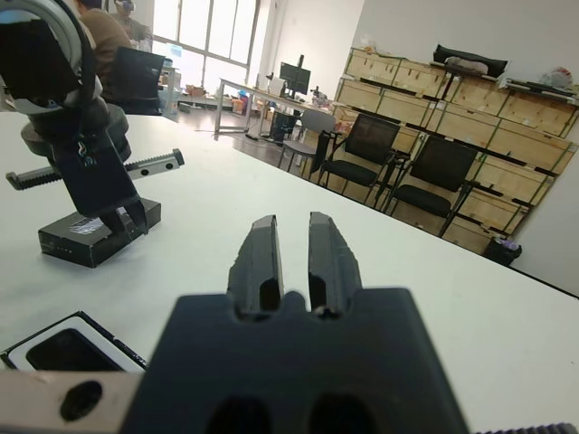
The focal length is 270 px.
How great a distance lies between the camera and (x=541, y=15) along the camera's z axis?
88.15 inches

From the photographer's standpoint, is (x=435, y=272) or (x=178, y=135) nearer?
(x=435, y=272)

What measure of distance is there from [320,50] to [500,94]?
8.417 feet

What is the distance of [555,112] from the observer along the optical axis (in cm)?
232.4

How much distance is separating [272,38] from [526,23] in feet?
11.518

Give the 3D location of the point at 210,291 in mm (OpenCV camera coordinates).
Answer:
(-90, 61, 272)

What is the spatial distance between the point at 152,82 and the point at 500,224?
3323mm

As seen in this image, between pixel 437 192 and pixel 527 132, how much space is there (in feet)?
2.830

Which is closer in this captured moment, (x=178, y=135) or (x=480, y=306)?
(x=480, y=306)

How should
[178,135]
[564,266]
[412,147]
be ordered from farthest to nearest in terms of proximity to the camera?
[412,147], [564,266], [178,135]

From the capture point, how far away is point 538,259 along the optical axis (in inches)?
90.92

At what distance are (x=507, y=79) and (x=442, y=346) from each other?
3131mm

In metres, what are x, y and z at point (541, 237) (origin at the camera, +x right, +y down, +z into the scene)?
(2.105, 0.047, 2.301)

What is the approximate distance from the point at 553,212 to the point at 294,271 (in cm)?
288.8

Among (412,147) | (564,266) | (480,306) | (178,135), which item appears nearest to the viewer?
(480,306)

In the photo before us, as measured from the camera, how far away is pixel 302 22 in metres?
4.069

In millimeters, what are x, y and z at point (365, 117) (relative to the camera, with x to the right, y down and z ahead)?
(702, -1196, 2814)

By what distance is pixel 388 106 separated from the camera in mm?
3002

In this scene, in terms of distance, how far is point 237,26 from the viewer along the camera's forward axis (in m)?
4.595

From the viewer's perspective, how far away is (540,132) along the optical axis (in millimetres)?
2264

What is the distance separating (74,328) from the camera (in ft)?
0.592

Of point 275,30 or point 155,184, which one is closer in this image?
point 155,184

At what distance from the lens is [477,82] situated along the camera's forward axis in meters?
2.577
